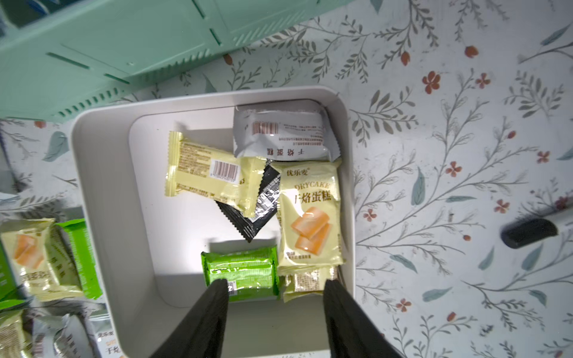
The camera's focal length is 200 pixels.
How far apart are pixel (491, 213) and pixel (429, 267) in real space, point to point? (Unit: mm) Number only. 78
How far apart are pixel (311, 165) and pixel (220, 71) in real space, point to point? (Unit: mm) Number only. 115
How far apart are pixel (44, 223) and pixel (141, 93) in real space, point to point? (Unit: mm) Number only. 144
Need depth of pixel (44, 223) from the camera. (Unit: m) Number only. 0.186
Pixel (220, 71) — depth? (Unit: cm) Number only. 18.1
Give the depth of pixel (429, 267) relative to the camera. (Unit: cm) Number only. 21.0
